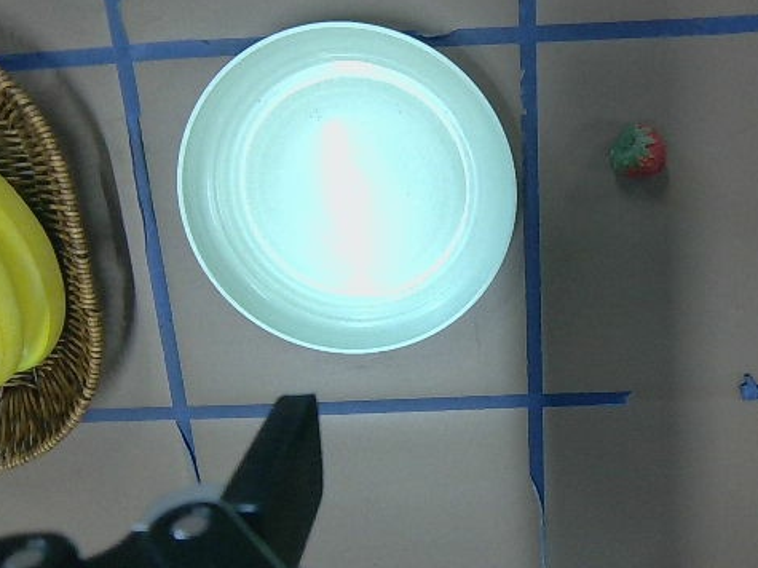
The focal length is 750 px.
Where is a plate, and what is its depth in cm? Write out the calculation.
Location: (345, 165)
Opposite edges: (177, 187), (514, 187)
Apparent size = 514 − 177 = 337 px
Real size ≈ 19.6 cm
Distance from the camera = focal length × real size ÷ apparent size = 750 × 19.6 ÷ 337 = 43.6 cm
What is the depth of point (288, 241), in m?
0.461
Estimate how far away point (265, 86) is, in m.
0.429
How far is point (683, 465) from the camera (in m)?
0.515
